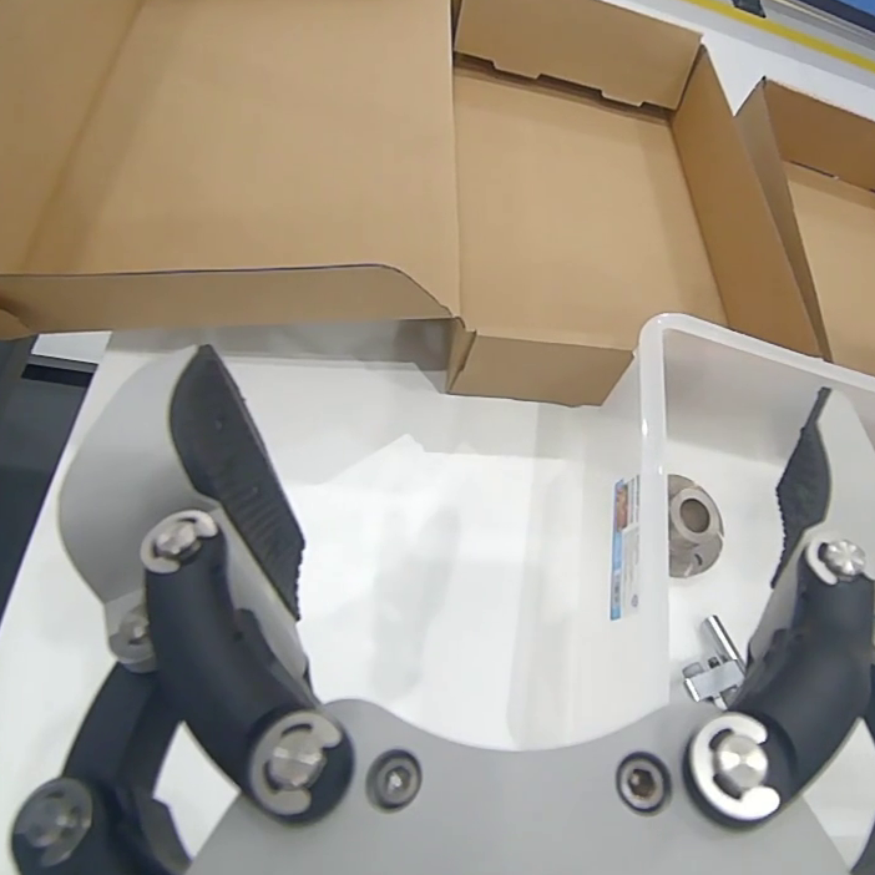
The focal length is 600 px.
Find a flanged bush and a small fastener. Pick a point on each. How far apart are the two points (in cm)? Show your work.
Flanged bush: pixel (693, 529), depth: about 32.8 cm
Small fastener: pixel (713, 662), depth: about 30.2 cm
Offset in the image plane: about 6.2 cm
Depth offset = 32.8 - 30.2 = 2.6 cm
Straight-line distance = sqrt(offset in the image plane^2 + depth offset^2) = sqrt(6.2^2 + 2.6^2) = 6.7 cm
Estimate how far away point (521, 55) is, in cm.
46.7
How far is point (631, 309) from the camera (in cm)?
40.4
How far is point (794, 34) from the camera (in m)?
2.04
